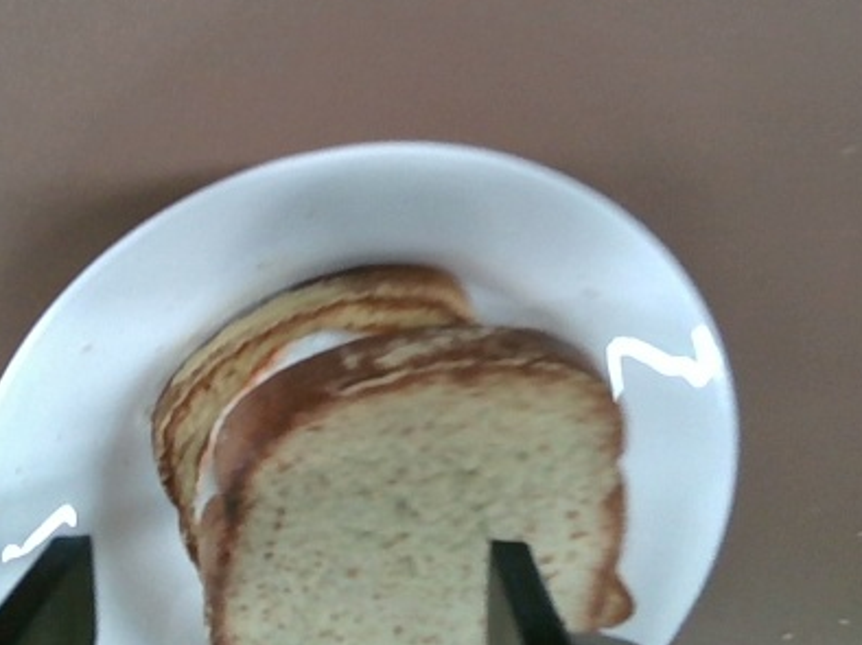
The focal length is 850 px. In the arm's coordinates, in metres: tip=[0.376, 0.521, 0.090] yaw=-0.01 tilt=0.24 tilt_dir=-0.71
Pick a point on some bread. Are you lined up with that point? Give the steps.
Bread: pixel (375, 462)
Where the gripper would land: (282, 511)
Offset right in the picture: about 0.020 m
Offset up in the picture: about 0.010 m
Picture right, in the arm's axes = (cos(yaw), sin(yaw)) = (cos(-0.01), sin(-0.01)) = (1.000, -0.010)
Picture up, in the arm's axes = (-sin(yaw), cos(yaw)) = (0.010, 1.000)
Move = offset right * picture right + offset up * picture up = 0.020 * (1.000, -0.010) + 0.010 * (0.010, 1.000) = (0.020, 0.010) m
New position = tip + move = (0.376, 0.521) + (0.020, 0.010) = (0.396, 0.531) m
Length of the move = sqrt(0.020^2 + 0.010^2) = 0.022 m
Lined up (within 0.02 m)? 0.022 >= 0.02, so no
